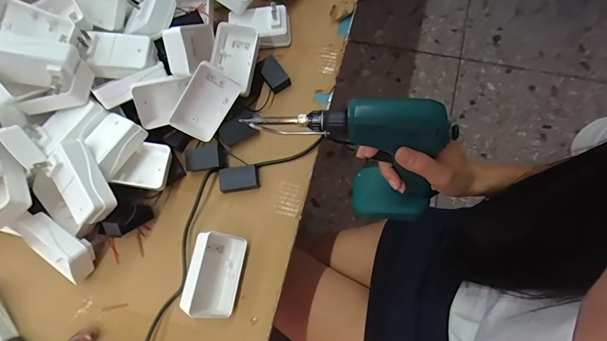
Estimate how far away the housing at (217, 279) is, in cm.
38.4
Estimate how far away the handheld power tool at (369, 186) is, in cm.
34.4
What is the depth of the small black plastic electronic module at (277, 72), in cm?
46.6
